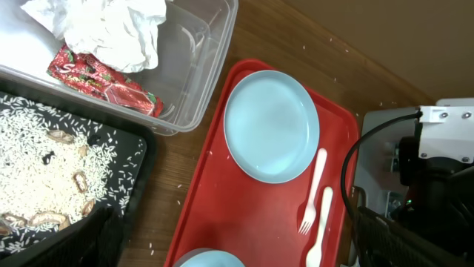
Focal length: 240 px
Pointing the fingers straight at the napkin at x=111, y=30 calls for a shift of 14.9 centimetres left and 5.9 centimetres up.
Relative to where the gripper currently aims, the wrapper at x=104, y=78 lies 16.9 centimetres left and 0.3 centimetres up.
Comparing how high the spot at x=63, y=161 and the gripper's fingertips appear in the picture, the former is higher.
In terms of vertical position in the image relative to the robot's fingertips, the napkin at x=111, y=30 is further up.
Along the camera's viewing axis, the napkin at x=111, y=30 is 28.3 centimetres out.
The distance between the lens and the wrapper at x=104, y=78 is 30.2 centimetres.
